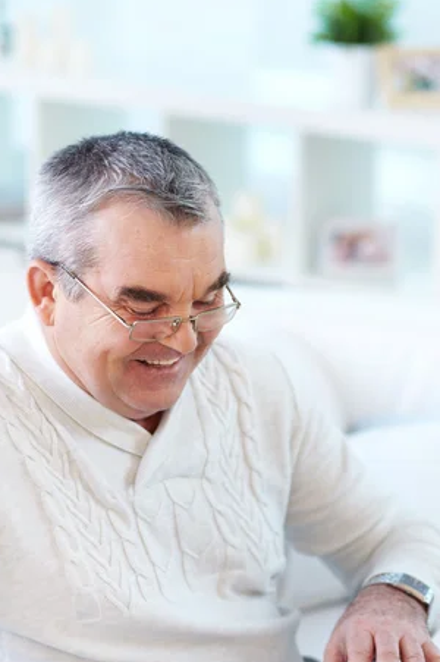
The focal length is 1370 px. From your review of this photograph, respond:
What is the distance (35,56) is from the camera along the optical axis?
3974mm

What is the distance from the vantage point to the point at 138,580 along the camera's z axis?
1.52 m

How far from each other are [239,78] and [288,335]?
5.86ft

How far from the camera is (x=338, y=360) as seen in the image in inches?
98.4

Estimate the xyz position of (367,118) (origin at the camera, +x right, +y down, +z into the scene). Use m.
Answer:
(0.35, -0.51, 3.30)

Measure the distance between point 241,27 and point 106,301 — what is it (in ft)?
8.92

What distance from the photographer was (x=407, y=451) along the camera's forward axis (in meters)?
2.27

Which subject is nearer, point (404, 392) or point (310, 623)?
point (310, 623)

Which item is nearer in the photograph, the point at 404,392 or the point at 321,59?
the point at 404,392

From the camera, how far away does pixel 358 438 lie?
2.32m

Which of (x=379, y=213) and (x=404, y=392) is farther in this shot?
(x=379, y=213)

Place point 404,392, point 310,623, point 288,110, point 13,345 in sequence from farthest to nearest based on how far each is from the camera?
point 288,110
point 404,392
point 310,623
point 13,345

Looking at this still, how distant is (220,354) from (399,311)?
0.90 meters

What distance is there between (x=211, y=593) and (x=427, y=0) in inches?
96.5

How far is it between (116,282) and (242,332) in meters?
0.94

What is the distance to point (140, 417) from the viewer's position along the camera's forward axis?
1.56m

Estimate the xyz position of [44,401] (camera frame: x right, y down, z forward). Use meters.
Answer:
(-0.19, 0.08, 1.51)

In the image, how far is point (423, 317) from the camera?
98.9 inches

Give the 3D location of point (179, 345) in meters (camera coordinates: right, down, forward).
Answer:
(-0.04, 0.02, 1.47)

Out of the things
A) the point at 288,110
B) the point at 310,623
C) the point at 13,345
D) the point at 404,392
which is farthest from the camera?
the point at 288,110

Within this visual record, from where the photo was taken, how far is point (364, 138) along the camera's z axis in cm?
333

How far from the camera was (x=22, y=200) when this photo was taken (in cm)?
415

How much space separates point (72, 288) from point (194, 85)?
2728 millimetres
